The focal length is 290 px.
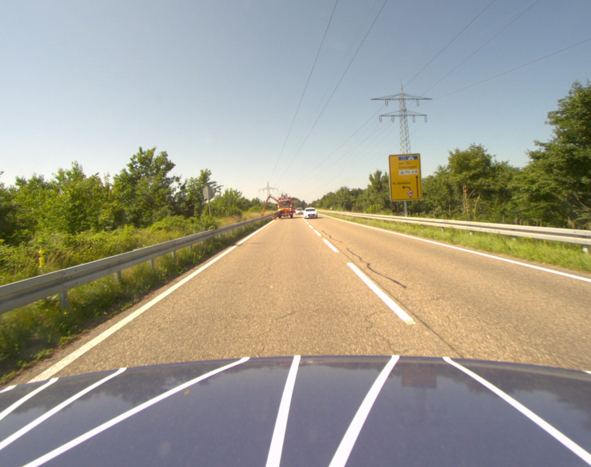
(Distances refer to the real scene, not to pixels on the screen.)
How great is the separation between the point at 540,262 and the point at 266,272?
6.50 m

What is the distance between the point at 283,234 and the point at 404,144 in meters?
70.6

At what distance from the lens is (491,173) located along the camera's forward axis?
21562 mm

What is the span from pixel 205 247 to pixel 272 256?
2.75 meters

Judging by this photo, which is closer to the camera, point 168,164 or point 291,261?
point 291,261

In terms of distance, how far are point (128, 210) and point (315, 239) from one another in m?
12.0

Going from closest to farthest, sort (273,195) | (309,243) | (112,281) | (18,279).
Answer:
(112,281) < (18,279) < (309,243) < (273,195)

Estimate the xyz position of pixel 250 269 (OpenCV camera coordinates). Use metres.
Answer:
(-1.23, 0.97, 8.11)

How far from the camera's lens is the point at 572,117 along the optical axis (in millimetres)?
11267

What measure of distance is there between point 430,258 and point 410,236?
18.3 ft

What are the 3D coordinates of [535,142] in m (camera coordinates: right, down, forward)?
(12.53, -4.75, 14.79)

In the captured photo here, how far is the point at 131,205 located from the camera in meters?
20.1

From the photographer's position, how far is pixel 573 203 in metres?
15.1

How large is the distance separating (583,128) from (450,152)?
1598 centimetres

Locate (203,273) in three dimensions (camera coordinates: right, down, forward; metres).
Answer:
(-2.44, 1.04, 7.85)

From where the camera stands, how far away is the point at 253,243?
45.5 feet

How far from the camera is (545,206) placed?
690 inches

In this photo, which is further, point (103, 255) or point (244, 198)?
point (244, 198)

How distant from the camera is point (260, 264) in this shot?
29.0 ft

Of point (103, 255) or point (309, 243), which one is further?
point (309, 243)

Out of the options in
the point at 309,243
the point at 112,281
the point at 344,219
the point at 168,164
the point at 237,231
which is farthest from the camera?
the point at 168,164

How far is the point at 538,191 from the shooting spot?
1421cm

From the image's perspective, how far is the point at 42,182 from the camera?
75.5ft
